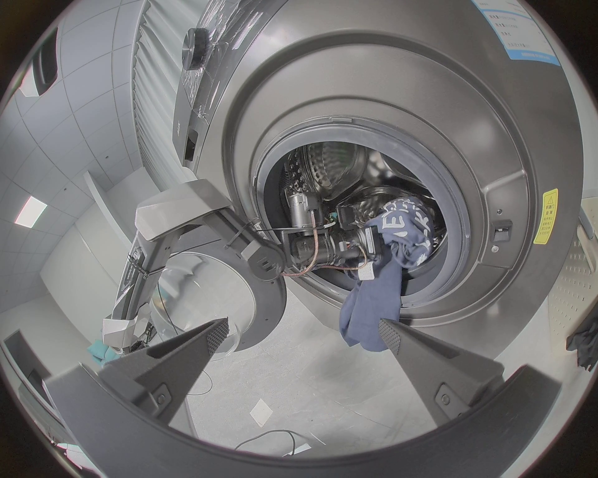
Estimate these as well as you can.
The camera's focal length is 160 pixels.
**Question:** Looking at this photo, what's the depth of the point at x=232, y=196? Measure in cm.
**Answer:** 31.1 cm

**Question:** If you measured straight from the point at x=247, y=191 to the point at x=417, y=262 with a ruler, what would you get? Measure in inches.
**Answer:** 12.6 in

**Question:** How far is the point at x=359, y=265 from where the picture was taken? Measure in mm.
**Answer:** 278 mm

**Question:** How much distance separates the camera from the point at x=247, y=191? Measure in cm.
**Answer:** 28.4 cm

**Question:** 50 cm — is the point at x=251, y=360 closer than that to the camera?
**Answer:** no

